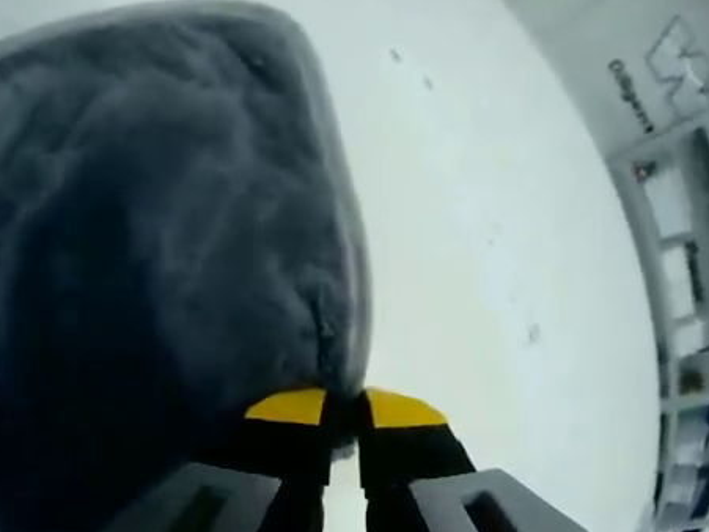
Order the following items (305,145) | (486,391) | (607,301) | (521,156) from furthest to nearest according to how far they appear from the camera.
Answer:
(607,301) > (521,156) > (486,391) > (305,145)

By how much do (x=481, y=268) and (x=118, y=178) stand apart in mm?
201

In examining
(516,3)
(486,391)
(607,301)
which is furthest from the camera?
(516,3)

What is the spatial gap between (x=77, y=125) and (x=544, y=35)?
8.391 feet

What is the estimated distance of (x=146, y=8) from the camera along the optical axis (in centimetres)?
11.1

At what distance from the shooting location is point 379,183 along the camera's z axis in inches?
6.80

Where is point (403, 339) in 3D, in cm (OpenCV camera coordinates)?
(2.4, 3.5, 15.8)

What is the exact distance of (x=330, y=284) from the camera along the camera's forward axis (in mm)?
137

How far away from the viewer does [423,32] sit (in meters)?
0.258

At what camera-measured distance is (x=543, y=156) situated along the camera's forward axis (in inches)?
12.74

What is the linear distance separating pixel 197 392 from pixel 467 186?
202 millimetres

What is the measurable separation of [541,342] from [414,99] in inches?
8.10

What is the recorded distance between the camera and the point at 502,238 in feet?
0.740

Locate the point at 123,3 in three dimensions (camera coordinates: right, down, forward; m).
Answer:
(-0.129, -0.144, 0.108)

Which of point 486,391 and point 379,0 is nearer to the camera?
point 486,391

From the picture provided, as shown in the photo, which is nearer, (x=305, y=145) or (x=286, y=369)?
(x=286, y=369)

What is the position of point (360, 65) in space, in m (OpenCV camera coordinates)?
(0.006, -0.132, 0.192)

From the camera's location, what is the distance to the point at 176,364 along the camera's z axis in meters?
0.101

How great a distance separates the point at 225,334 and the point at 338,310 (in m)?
0.046

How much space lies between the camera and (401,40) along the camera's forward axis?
0.230 metres

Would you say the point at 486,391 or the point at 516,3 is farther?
the point at 516,3

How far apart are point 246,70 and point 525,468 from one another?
1.013 feet

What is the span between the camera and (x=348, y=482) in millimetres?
123
